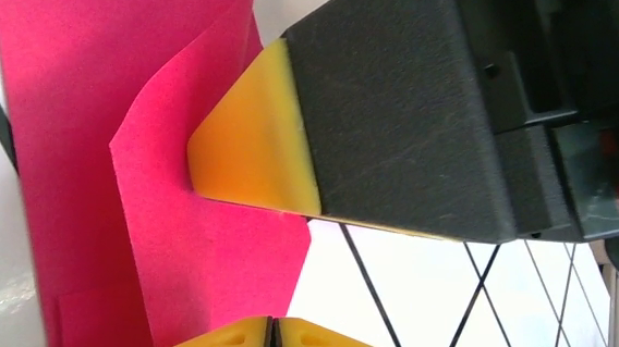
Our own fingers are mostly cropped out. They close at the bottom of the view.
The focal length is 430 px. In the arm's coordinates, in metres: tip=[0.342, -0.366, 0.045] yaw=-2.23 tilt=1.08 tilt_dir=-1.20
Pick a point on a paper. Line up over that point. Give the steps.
Paper: pixel (87, 27)
Spot straight below the gripper: (186, 340)
Error right in the picture ≈ -0.042 m
Error up in the picture ≈ 0.081 m
Picture right, in the arm's axes = (cos(yaw), sin(yaw)) = (cos(-2.23), sin(-2.23)) = (-0.612, -0.790)
Picture up, in the arm's axes = (-sin(yaw), cos(yaw)) = (0.790, -0.612)
Move = error right × picture right + error up × picture up = -0.042 × (-0.612, -0.790) + 0.081 × (0.790, -0.612) = (0.090, -0.016) m
New position = tip + move = (0.342, -0.366) + (0.090, -0.016) = (0.432, -0.382) m
Length of the move = √(0.090² + (-0.016)²) = 0.091 m
Lined up before moving (within 0.02 m)? 0.091 ≥ 0.02, so no
